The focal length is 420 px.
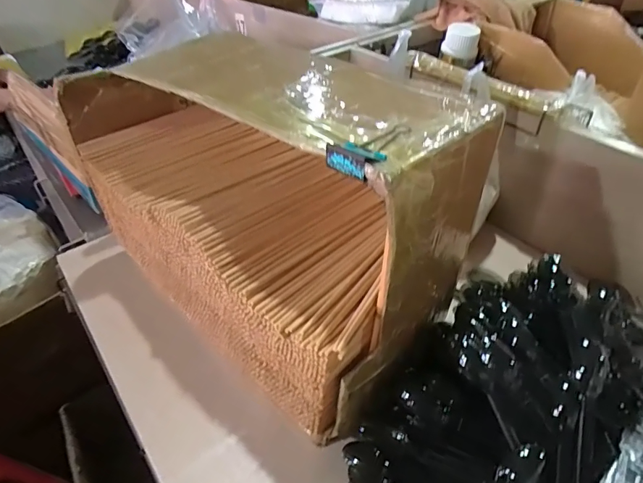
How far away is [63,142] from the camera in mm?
713

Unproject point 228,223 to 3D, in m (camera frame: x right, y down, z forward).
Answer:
(-0.105, -0.020, 0.475)

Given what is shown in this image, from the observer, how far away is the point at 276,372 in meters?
0.440

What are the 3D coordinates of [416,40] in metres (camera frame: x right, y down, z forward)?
(0.213, -0.449, 0.946)

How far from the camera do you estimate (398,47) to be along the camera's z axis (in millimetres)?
617

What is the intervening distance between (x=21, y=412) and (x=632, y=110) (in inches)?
49.07

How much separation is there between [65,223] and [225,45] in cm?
47.5

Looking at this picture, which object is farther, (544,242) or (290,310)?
(544,242)

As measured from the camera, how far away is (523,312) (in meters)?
0.469

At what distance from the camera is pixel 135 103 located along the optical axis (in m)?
0.616

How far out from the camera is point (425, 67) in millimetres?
721

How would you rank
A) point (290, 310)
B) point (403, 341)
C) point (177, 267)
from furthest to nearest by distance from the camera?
1. point (177, 267)
2. point (403, 341)
3. point (290, 310)

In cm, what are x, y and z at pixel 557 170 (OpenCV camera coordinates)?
(33.7, -10.1, 60.1)

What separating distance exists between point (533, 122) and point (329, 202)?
0.325 metres

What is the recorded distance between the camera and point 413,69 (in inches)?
28.84

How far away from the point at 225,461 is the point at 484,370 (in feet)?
0.972

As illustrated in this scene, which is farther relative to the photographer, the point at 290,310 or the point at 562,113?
the point at 562,113

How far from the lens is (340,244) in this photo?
1.603 feet

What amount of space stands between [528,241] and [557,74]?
0.409 m

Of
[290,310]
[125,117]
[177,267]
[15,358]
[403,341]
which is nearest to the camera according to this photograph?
[290,310]

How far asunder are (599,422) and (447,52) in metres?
0.741

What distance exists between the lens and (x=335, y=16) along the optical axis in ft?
3.353

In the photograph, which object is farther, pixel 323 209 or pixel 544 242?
pixel 544 242
